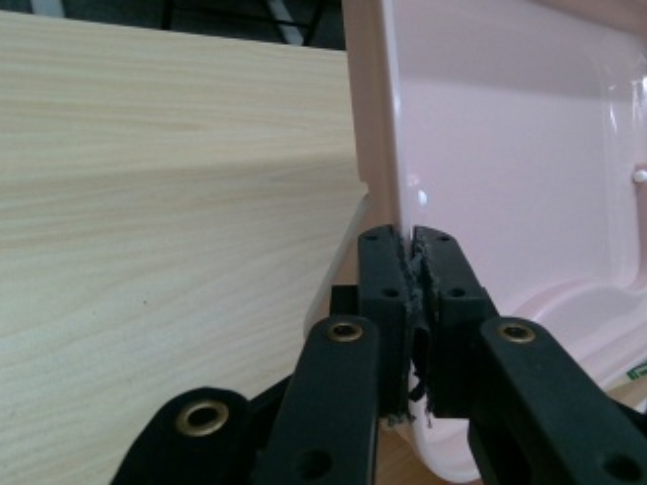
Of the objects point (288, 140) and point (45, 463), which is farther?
point (288, 140)

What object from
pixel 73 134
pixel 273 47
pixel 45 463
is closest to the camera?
pixel 45 463

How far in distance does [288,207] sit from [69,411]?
177 millimetres

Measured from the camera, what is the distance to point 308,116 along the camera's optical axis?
0.39 metres

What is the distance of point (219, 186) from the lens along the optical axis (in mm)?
310

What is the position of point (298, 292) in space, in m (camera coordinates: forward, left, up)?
(0.285, 0.015, -0.032)

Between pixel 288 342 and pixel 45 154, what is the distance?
0.597 feet

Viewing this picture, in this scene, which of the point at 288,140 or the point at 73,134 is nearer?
the point at 73,134

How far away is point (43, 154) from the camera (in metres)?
0.28

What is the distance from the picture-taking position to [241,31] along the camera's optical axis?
5.034ft

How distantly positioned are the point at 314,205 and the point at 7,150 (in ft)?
0.61

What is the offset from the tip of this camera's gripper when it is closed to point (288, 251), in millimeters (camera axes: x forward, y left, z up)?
(188, 44, 1)

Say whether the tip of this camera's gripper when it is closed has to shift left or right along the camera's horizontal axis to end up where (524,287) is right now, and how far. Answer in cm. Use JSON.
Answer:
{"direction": "right", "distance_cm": 7.6}

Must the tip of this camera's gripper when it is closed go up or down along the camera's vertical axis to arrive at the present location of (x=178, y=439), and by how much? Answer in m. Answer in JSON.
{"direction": "down", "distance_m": 0.017}

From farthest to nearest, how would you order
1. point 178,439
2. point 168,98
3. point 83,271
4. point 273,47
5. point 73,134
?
point 273,47
point 168,98
point 73,134
point 83,271
point 178,439

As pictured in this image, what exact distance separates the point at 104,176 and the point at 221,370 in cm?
14.1

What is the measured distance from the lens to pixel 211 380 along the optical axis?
0.23 metres

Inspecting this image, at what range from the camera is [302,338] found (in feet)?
0.87

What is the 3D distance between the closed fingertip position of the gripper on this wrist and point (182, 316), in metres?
0.17

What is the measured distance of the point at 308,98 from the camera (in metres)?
0.41

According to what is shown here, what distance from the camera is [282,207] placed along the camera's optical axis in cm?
32.0

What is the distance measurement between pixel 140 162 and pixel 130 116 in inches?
1.70

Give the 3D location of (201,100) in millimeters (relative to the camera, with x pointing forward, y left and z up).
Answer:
(353, 94, 111)

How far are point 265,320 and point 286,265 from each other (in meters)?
0.04

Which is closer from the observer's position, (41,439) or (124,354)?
(41,439)

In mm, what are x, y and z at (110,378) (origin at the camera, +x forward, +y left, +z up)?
(219, 101, -65)

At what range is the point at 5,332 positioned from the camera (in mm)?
216
